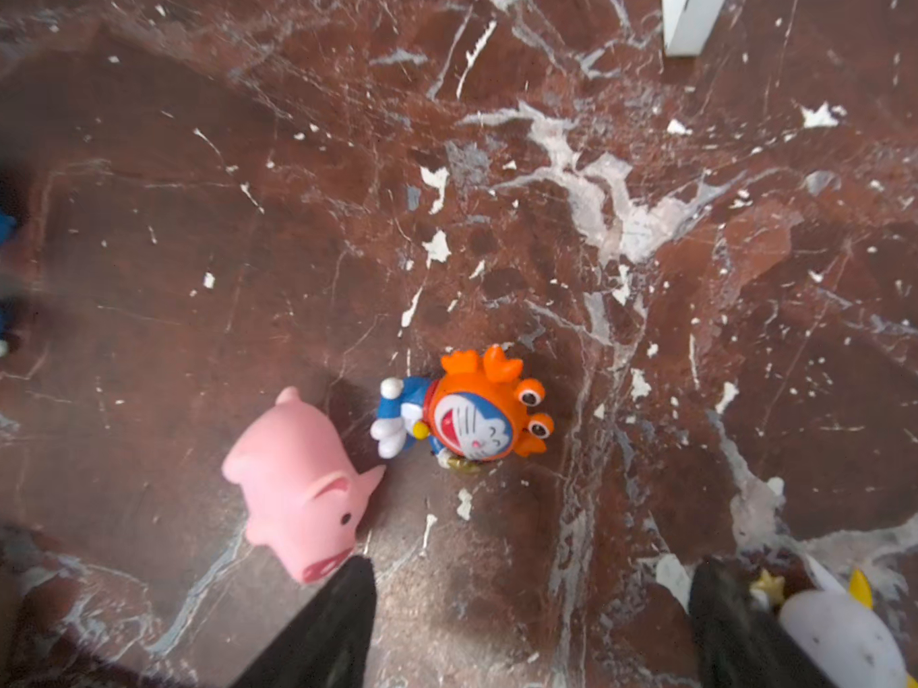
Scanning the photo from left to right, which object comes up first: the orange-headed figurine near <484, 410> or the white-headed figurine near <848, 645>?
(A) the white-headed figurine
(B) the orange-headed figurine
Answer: B
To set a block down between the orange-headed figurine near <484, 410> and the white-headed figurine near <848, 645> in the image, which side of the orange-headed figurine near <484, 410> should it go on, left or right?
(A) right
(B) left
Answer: A
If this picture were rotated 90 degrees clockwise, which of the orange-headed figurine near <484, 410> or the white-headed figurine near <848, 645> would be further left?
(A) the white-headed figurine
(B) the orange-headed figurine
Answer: A
